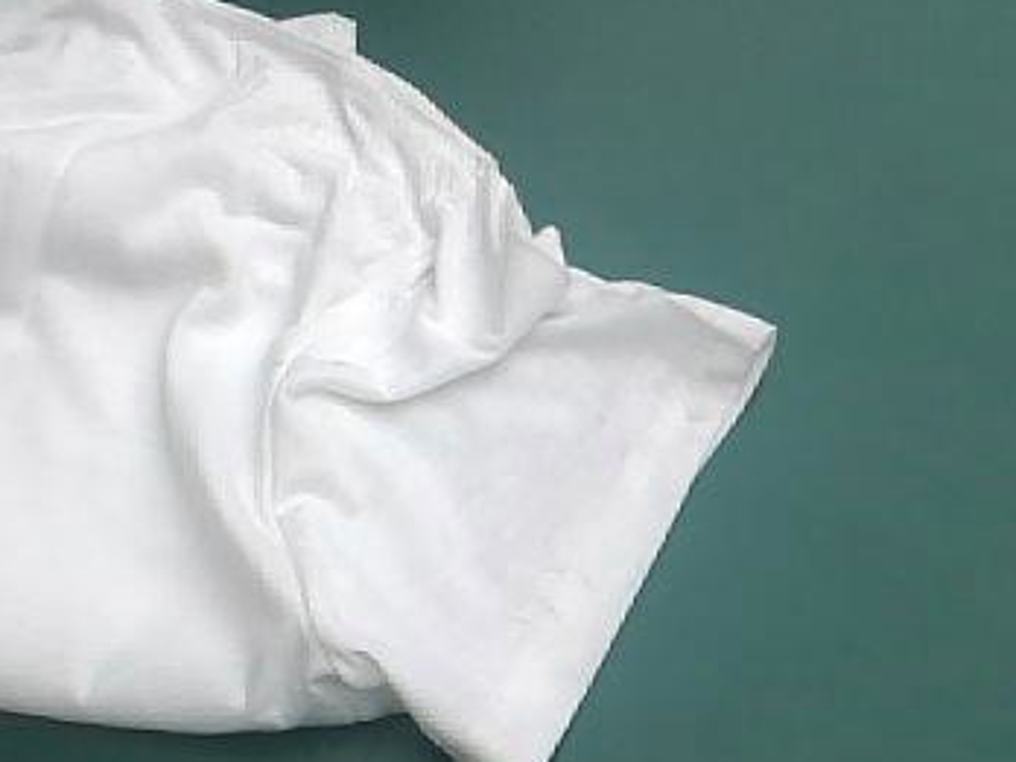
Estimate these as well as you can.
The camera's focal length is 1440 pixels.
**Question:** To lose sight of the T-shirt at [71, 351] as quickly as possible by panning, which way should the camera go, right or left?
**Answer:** right

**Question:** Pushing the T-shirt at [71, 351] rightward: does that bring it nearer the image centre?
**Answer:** yes

